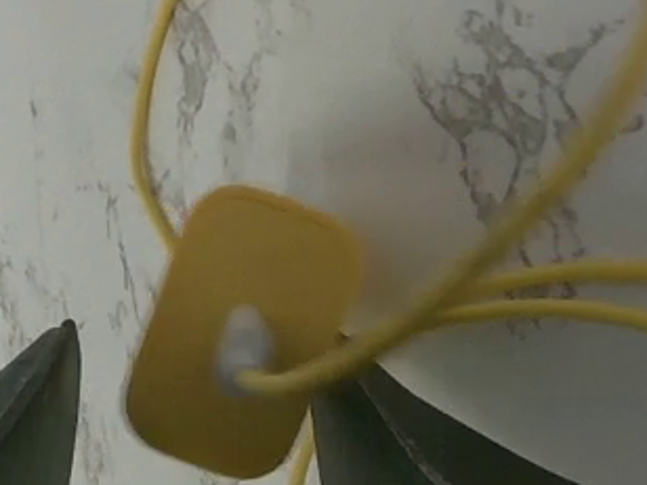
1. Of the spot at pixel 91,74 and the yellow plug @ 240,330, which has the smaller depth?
Going with the yellow plug @ 240,330.
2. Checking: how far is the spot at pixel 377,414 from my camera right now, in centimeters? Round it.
It's about 10 cm away.
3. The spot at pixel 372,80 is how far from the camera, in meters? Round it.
0.16 m.
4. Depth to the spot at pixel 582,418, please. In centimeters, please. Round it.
That's 14 cm.
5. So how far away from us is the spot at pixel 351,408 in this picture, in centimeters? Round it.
The spot at pixel 351,408 sits about 11 cm away.
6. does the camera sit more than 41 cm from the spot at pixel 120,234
no
